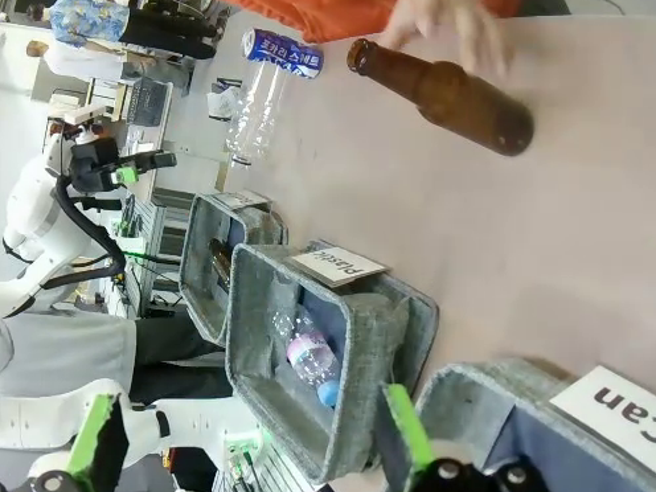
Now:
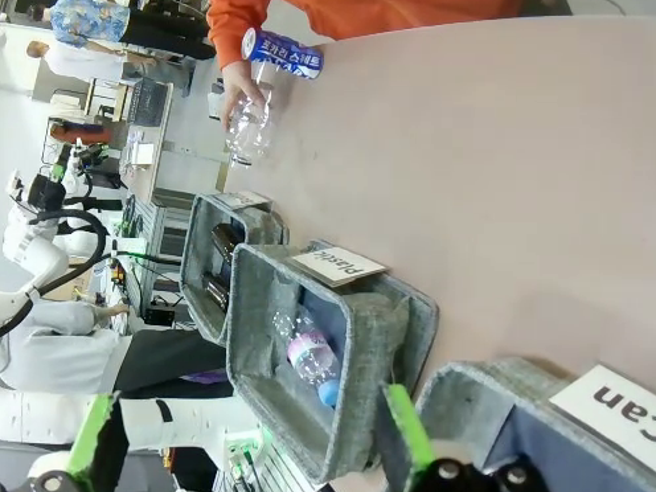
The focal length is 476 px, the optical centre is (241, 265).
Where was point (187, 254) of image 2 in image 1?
[186, 254]
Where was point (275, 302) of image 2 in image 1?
[275, 302]
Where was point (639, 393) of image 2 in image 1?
[639, 394]
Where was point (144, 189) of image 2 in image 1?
[144, 189]
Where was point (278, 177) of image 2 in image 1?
[277, 177]
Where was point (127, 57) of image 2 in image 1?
[127, 57]
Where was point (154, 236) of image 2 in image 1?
[153, 235]
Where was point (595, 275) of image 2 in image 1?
[596, 276]
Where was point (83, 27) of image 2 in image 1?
[83, 26]
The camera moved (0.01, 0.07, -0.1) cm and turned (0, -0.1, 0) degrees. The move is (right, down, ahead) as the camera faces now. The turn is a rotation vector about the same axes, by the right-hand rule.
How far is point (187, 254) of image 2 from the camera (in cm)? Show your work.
Same point in image 1: (186, 254)
Lens distortion: small
With the camera's turn undone = (186, 254) rotated by (0, 0.1, 0) degrees = (187, 254)
Parallax in x = 187 - 187 = 0 px, too small to triangulate
Depth by eye ≈ 102.7 cm
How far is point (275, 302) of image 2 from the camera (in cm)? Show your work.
Same point in image 1: (275, 302)
Lens distortion: small
With the camera's turn undone = (275, 302) rotated by (0, 0.1, 0) degrees = (276, 302)
Parallax in x = 276 - 275 = 1 px, too small to triangulate
Depth by eye ≈ 71.0 cm
